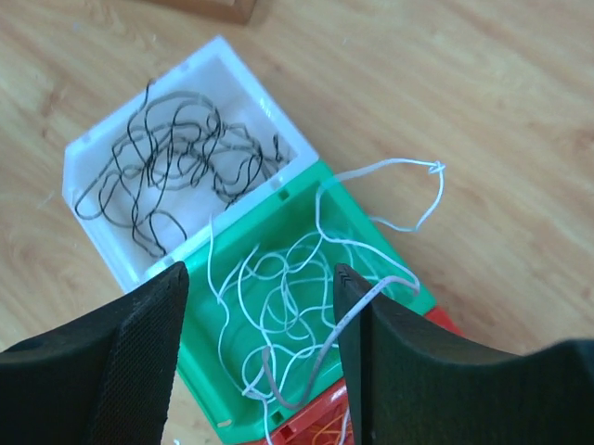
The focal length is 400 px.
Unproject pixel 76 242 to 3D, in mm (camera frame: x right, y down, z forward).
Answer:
(-200, 18, 350)

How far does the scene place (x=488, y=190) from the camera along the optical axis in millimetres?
341

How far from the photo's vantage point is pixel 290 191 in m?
0.27

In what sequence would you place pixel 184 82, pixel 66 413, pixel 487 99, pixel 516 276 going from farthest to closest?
pixel 487 99, pixel 516 276, pixel 184 82, pixel 66 413

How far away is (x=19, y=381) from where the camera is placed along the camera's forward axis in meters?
0.05

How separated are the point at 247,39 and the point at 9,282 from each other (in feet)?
1.03

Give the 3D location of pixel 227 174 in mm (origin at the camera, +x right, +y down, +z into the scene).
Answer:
(-60, -42, 344)

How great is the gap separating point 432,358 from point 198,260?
0.725 ft

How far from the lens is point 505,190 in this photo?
341 millimetres

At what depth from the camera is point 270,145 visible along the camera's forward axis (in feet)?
1.00

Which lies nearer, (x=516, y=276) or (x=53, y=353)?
(x=53, y=353)

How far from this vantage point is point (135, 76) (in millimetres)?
371

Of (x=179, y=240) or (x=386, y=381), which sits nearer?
(x=386, y=381)

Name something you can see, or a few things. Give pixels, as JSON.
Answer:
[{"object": "white cables", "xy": [287, 296]}]

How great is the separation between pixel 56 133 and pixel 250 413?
307 millimetres

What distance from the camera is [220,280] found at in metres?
0.30

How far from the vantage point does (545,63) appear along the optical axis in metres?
0.35

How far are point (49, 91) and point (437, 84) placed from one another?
0.36m
